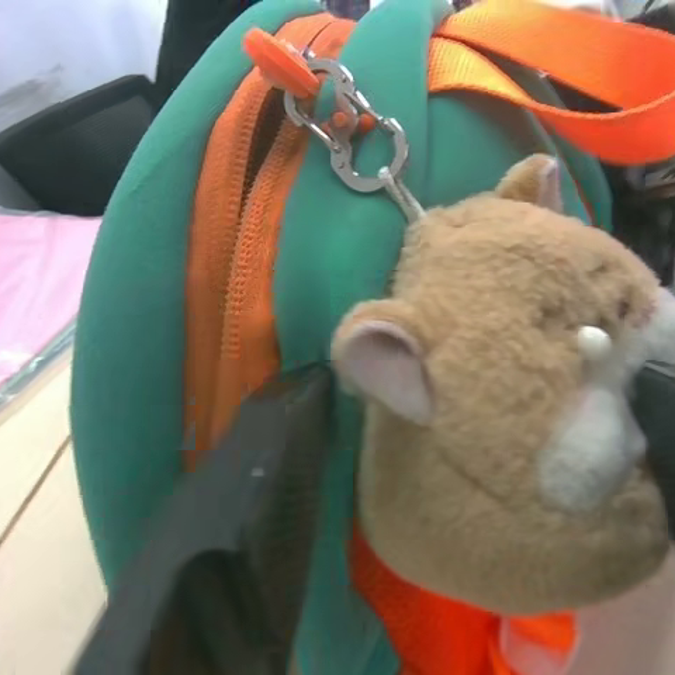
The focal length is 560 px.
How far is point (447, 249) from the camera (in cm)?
10.0
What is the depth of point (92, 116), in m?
0.886
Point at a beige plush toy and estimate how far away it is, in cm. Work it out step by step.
Pixel: (509, 498)
Edges: (395, 276), (652, 572)
Apparent size = sqrt((652 - 395)^2 + (572 - 276)^2) = 392 px
Physical size: about 6.7 cm
Distance = focal length * physical size / apparent size = 560 * 6.7 / 392 = 9.6 cm
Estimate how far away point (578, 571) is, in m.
0.088
